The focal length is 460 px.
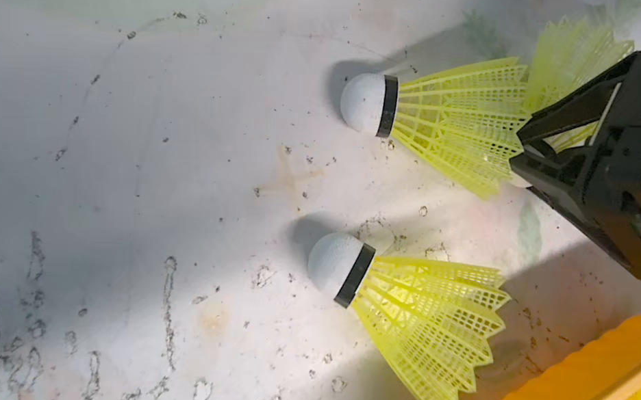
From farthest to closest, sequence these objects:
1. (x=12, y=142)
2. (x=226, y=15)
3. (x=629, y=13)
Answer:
(x=629, y=13) > (x=226, y=15) > (x=12, y=142)

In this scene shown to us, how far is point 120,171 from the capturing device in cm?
19.3

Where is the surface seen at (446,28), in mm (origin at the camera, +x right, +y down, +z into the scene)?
(70, -88, 243)

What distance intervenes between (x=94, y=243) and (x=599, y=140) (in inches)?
7.38

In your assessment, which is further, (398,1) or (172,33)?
(398,1)

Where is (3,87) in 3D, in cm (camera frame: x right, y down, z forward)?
(-11.4, -3.9, 18.4)

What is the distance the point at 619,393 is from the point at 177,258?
18.6cm

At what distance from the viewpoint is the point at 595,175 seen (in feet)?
0.47

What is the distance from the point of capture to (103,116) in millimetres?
193

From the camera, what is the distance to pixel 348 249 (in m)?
0.19

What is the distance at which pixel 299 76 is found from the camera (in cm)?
21.7

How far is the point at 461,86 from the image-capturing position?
19.8 centimetres

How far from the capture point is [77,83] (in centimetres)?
19.1

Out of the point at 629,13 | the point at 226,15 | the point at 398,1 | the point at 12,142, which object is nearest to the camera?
the point at 12,142

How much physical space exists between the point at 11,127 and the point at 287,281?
0.383 ft

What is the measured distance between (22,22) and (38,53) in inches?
0.48

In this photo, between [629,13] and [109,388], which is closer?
[109,388]

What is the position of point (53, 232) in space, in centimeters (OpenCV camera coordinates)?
(-9.6, 1.1, 18.5)

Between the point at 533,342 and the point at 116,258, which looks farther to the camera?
the point at 533,342

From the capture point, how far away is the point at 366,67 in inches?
8.96

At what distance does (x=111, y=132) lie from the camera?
193 millimetres

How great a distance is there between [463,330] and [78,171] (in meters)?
0.16

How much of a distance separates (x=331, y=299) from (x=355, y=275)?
0.096 ft
